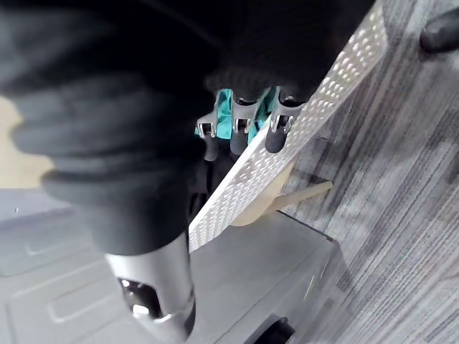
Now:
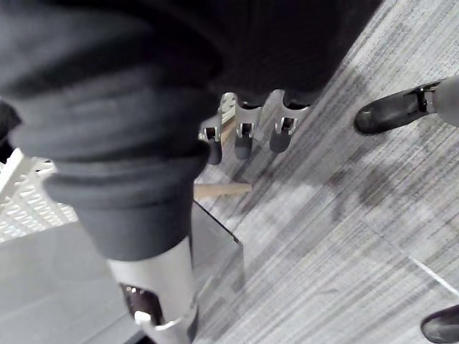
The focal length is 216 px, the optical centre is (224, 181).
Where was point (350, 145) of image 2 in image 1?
[434, 112]
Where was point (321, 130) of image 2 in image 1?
[394, 106]
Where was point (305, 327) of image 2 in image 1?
[435, 320]
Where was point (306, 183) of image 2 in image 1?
[394, 165]
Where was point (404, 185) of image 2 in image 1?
out of view
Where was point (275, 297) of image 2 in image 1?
[392, 291]
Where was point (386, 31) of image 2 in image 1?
out of view
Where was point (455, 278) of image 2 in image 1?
out of view
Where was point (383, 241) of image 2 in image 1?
out of view
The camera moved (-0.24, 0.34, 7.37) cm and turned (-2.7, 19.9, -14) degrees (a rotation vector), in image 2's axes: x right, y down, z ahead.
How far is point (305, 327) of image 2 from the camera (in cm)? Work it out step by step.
In image 1: (435, 320)
Lens distortion: too large to triangulate
Estimated depth ≈ 60.6 cm
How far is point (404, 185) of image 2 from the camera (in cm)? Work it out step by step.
In image 1: out of view, so can't triangulate
Estimated depth ≈ 48.0 cm
